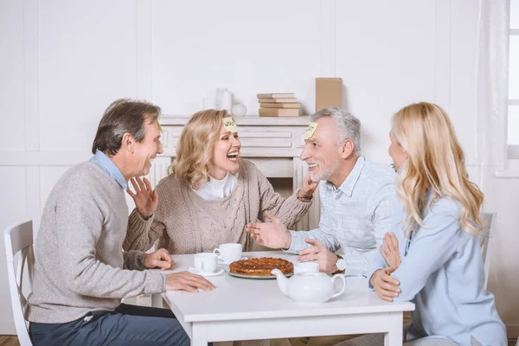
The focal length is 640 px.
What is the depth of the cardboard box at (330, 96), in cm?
403.5
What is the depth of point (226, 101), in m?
4.04
